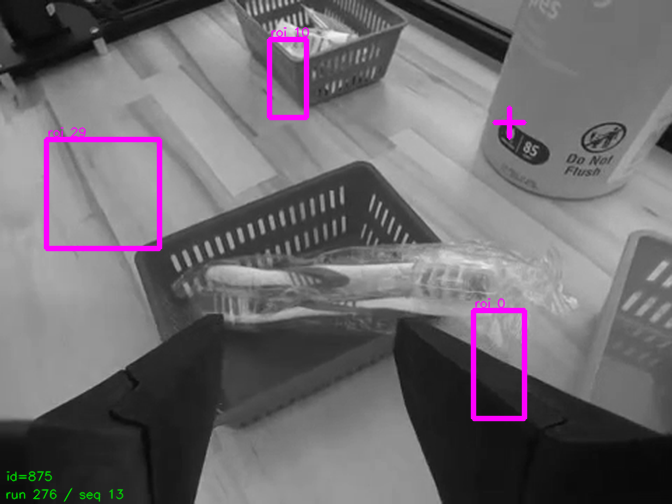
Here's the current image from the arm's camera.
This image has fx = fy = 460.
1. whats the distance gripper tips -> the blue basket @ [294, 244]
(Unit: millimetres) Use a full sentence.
The Euclidean distance from the gripper fingertips to the blue basket @ [294, 244] is 195 millimeters.
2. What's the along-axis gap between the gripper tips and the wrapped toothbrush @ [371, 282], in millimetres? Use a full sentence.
Depth-wise, along the approach, the wrapped toothbrush @ [371, 282] lies in front of the fingers by 99 millimeters.
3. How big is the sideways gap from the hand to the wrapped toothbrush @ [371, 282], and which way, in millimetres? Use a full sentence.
The off-center distance of the wrapped toothbrush @ [371, 282] from the gripper centerline is 34 millimeters right.
